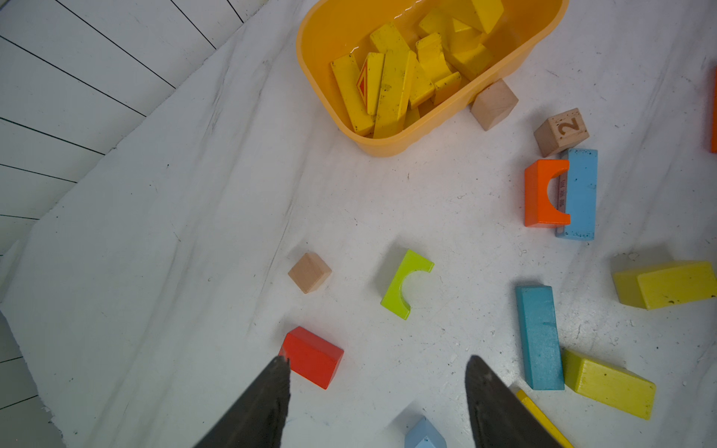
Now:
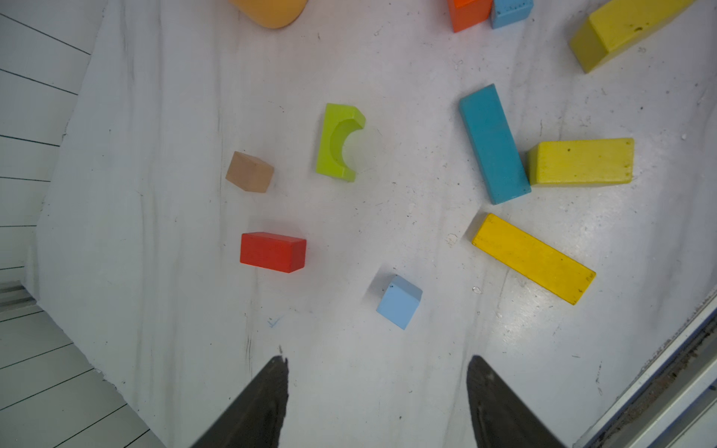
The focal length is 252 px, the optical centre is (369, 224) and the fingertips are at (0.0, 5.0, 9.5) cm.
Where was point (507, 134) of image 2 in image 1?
[554, 333]
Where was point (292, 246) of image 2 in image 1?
[332, 361]
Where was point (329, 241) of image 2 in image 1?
[367, 360]
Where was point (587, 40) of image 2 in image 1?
[629, 287]
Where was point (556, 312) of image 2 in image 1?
out of view
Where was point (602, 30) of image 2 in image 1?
[645, 290]
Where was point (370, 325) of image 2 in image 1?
out of view
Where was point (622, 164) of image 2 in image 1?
[644, 403]
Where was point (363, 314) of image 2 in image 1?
[381, 443]
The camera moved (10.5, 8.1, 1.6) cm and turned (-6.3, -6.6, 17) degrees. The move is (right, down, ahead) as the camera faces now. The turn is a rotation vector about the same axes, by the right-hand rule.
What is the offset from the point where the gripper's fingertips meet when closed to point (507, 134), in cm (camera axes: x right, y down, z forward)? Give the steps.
Same point in image 1: (554, 333)
Lens distortion: small
With the camera's turn undone = (554, 333) rotated by (6.3, 6.6, -17) degrees = (619, 245)
Shift in x = 619 - 507 = 112 px
Pixels from centre = 619 - 369 = 250 px
Depth = (focal length * move right - pixels from centre * move ahead) / shift = (252 * 10.5 - 250 * 1.6) / 112 = (2646 - 400) / 112 = 2246 / 112 = 20.1 cm
Right of the camera: about 11.0 cm
Down from the camera: about -6.8 cm
Offset = (right, down, depth) - fingertips = (11.0, -6.8, 20.1) - (0.0, 5.0, 9.5) = (11.0, -11.8, 10.6) cm
If I closed now, would that point be between the fingertips? no
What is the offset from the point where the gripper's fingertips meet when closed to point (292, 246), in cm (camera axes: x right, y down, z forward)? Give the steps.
Same point in image 1: (332, 361)
Lens distortion: small
With the camera's turn undone = (332, 361) rotated by (6.3, 6.6, -17) degrees = (397, 328)
Shift in x = 397 - 292 = 105 px
Pixels from centre = 397 - 369 = 28 px
Depth = (focal length * move right - pixels from centre * move ahead) / shift = (252 * 10.5 - 28 * 1.6) / 105 = (2646 - 44.8) / 105 = 2601.2 / 105 = 24.8 cm
Right of the camera = (x - centre x) * depth / focal length = (292 - 369) * 24.8 / 252 = -7.6 cm
Down from the camera = (y - centre y) * depth / focal length = (246 - 224) * 24.8 / 252 = 2.2 cm
Offset = (right, down, depth) - fingertips = (-7.6, 2.2, 24.8) - (0.0, 5.0, 9.5) = (-7.6, -2.8, 15.3) cm
If I closed now, would that point be between the fingertips? no
